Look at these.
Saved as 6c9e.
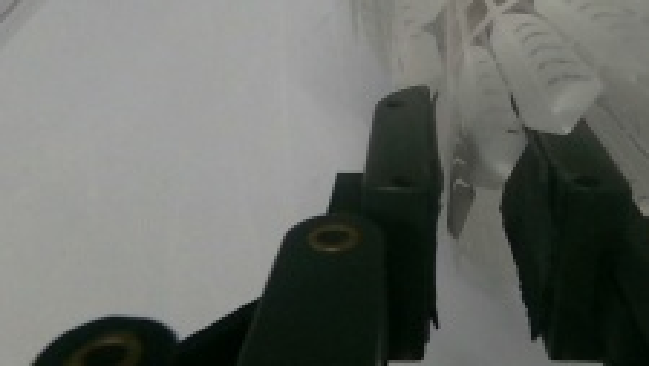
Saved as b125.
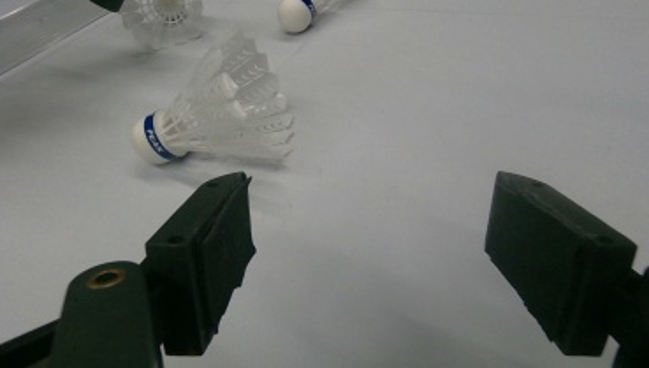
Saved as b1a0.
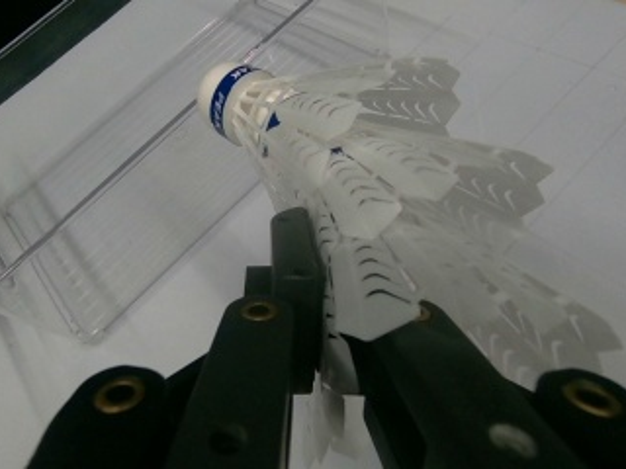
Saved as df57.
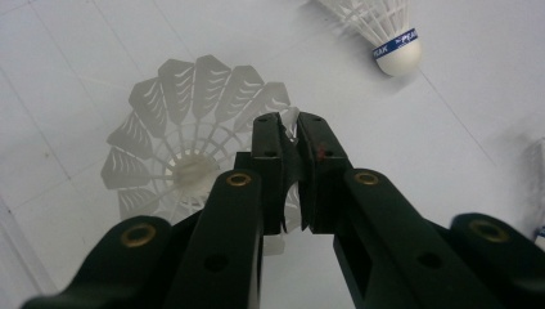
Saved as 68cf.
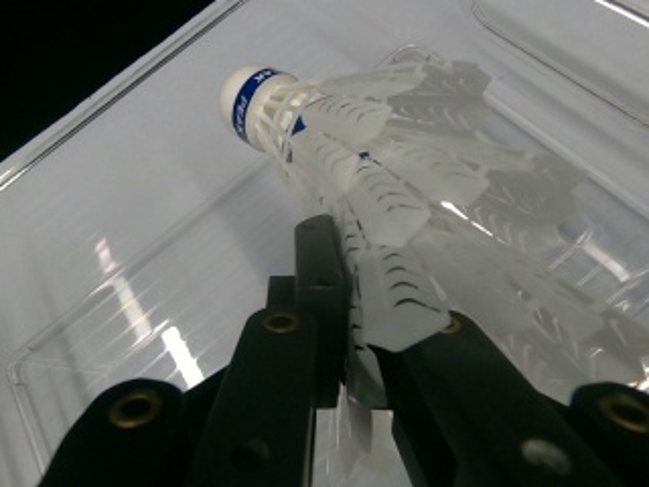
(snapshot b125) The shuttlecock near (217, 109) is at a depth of 16.6 cm.
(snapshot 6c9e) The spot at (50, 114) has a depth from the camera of 19.6 cm.
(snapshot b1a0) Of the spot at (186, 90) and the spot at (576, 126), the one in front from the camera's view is the spot at (576, 126).
